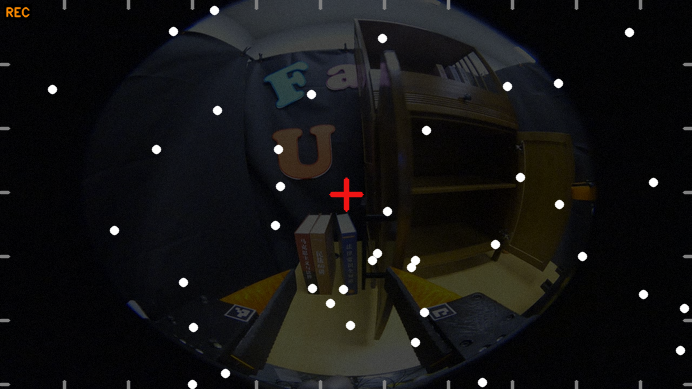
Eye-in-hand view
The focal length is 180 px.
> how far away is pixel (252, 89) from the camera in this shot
657 mm
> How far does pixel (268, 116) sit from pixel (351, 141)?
452 mm
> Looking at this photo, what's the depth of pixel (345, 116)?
753 mm
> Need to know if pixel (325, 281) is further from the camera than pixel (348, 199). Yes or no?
no
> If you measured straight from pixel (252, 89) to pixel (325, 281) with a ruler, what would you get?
1058 mm
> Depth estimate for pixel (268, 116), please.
733 mm
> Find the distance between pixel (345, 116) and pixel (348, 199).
469 mm
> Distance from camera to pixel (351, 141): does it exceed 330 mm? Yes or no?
yes
